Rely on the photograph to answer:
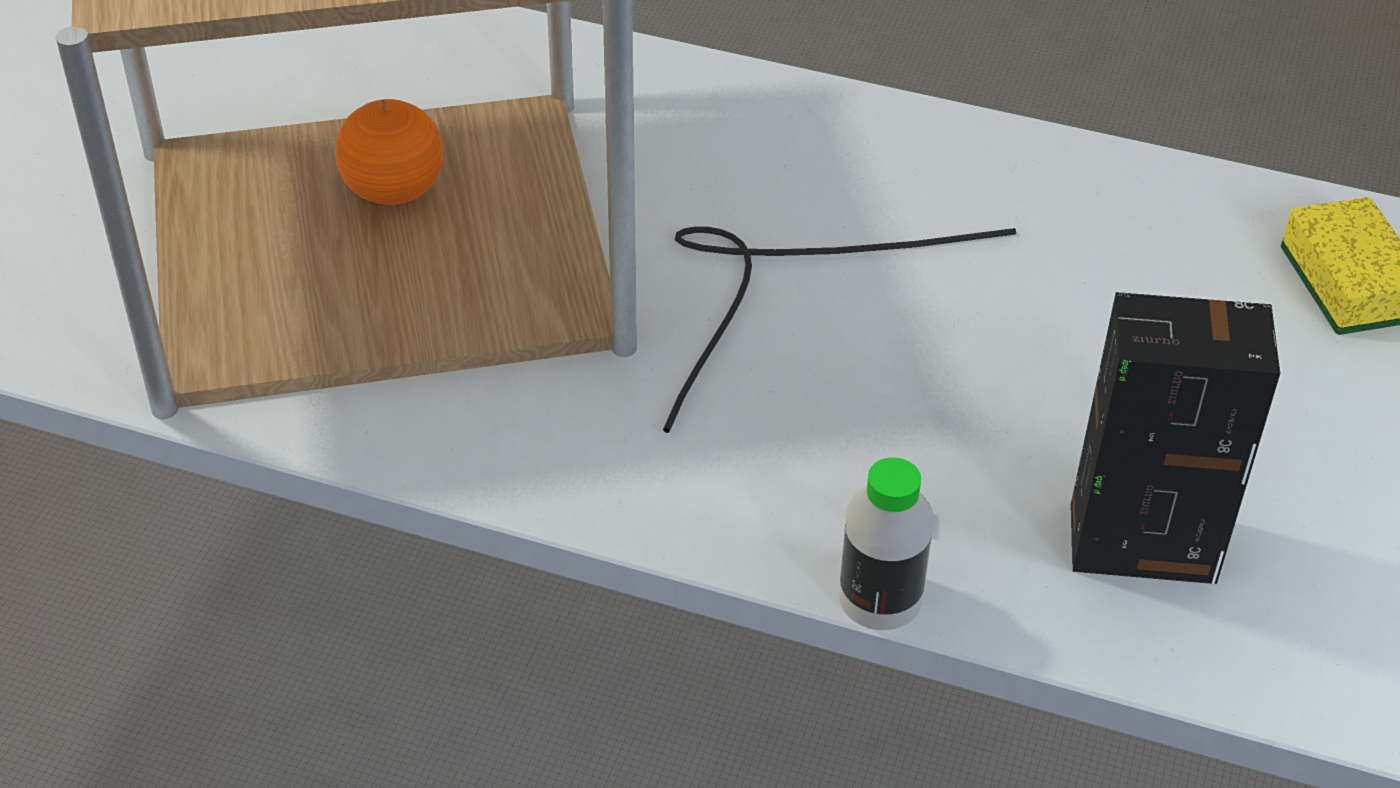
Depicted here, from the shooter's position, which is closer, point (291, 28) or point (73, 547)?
point (291, 28)

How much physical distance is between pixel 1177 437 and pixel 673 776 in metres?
1.038

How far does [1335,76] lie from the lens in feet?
9.575

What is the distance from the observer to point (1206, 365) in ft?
3.703

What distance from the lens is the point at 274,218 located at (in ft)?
4.791

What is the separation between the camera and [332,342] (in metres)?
1.375

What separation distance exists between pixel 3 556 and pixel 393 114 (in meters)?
1.082

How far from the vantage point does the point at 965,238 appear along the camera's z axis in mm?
1468

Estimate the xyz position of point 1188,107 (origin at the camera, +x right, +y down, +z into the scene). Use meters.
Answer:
(0.673, -0.395, 2.865)

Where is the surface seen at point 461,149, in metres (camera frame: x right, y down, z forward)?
(-0.174, -0.178, 1.516)

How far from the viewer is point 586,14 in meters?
2.999

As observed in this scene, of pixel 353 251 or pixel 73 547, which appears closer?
pixel 353 251

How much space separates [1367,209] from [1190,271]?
129 mm

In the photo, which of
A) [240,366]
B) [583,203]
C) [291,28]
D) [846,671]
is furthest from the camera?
[846,671]

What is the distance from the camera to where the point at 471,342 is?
1376 millimetres

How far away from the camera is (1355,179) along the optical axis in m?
2.762

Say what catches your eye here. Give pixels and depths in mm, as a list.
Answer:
- box (1172, 436): 1169 mm

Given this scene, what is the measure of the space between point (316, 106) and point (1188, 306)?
28.15 inches
